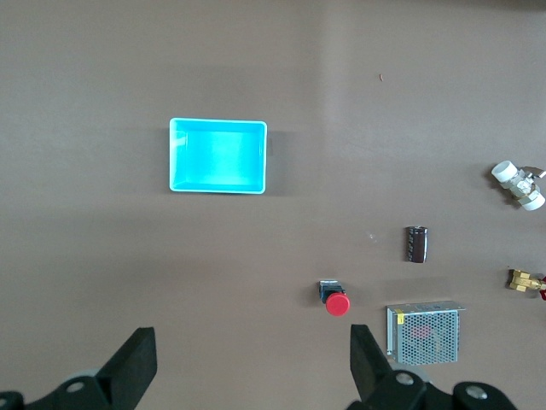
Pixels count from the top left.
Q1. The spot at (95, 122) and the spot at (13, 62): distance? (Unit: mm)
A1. ~155 millimeters

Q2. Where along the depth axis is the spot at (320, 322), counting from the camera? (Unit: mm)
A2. Depth: 607 millimeters.

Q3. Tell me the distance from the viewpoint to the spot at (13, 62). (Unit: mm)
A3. About 532 millimeters from the camera.

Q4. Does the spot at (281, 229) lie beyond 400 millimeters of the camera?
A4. Yes

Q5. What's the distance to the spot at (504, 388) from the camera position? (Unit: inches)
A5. I'd estimate 25.1 inches.

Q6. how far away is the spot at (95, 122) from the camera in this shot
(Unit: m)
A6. It's roughly 0.548 meters from the lens.

